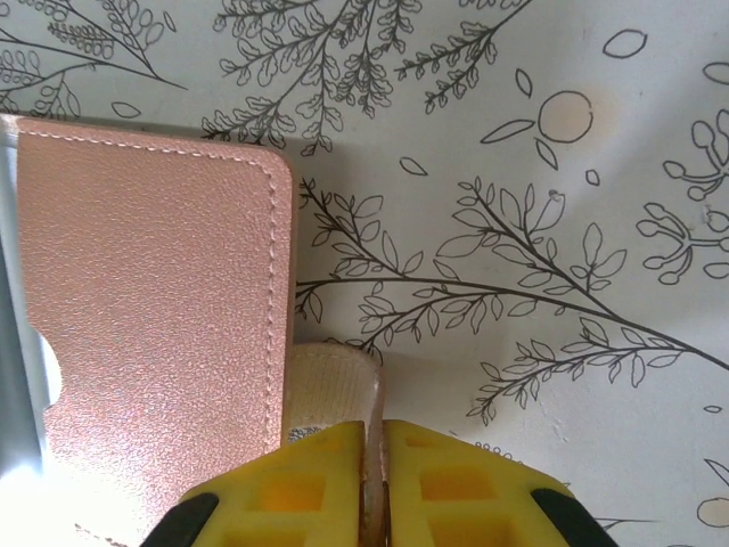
What is the distance between the point at (327, 70) and the point at (128, 312), measured point to point, in cm? Answer in a sentence. I get 6.1 cm.
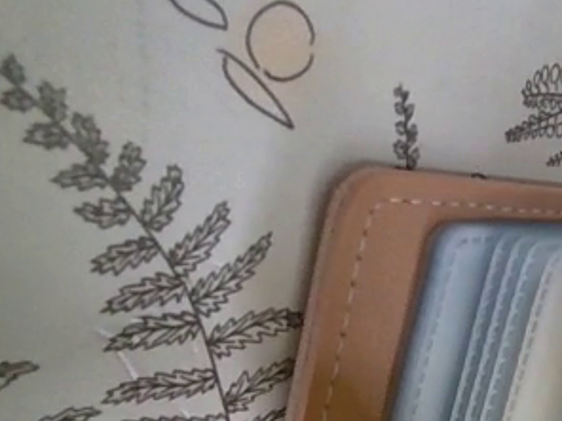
What is the distance between the point at (272, 310) and the point at (500, 323), measured point to point, in cm? Answer in a sentence. I get 2.7 cm.
